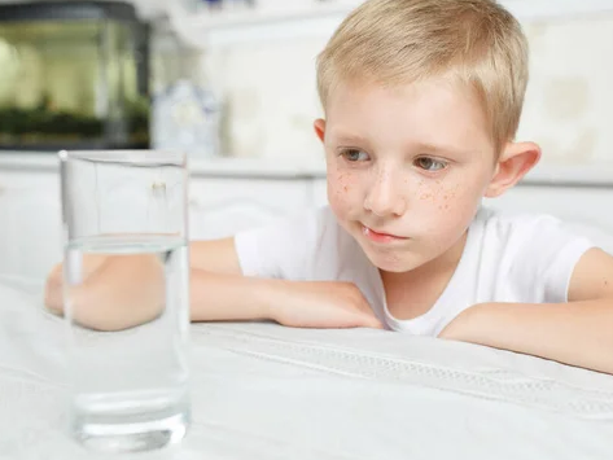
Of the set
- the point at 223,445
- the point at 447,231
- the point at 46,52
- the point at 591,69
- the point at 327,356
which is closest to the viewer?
the point at 223,445

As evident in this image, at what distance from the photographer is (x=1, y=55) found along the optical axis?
9.96ft

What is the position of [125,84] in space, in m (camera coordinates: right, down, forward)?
(-0.65, -0.52, 2.84)

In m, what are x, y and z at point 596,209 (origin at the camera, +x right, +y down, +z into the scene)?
(0.65, -0.05, 1.77)

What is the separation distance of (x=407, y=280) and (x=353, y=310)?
0.30m

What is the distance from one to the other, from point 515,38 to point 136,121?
7.21ft

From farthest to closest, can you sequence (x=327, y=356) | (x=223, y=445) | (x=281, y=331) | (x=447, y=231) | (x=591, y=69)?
(x=591, y=69), (x=447, y=231), (x=281, y=331), (x=327, y=356), (x=223, y=445)

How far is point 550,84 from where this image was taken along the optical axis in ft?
7.45

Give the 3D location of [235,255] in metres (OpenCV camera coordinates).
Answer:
(-0.09, 0.03, 1.05)

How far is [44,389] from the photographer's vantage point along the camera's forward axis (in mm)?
505

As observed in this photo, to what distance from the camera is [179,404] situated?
41cm

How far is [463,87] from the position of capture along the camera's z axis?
781mm

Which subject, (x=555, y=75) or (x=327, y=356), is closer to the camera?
(x=327, y=356)

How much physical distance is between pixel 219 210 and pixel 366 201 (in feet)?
5.35

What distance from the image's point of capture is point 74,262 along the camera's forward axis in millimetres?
404

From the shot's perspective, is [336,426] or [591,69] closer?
[336,426]

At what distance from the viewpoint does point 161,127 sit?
108 inches

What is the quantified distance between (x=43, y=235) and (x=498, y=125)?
2.27 metres

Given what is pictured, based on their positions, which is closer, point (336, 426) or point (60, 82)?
point (336, 426)

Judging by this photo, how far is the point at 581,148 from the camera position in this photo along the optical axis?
7.40 feet

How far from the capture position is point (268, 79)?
283cm

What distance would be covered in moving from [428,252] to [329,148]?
0.15m

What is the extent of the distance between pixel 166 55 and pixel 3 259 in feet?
3.21
